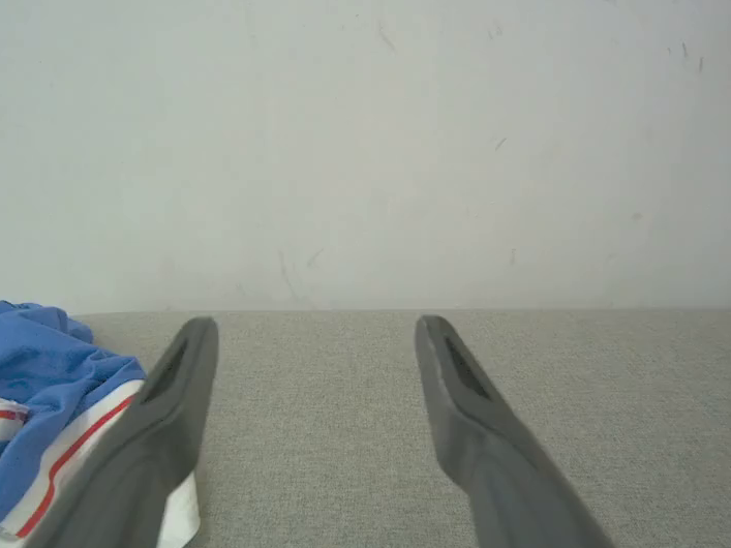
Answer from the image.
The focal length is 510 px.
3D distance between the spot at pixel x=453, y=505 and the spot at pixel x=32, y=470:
8.4 inches
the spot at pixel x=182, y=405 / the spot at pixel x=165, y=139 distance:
20.1 inches
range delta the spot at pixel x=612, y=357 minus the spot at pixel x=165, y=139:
-5.6 inches
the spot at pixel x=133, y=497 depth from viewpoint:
2.6 inches
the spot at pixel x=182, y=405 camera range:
3.1 inches
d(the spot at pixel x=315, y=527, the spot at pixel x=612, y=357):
9.9 inches
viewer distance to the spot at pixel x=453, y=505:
10.4 inches
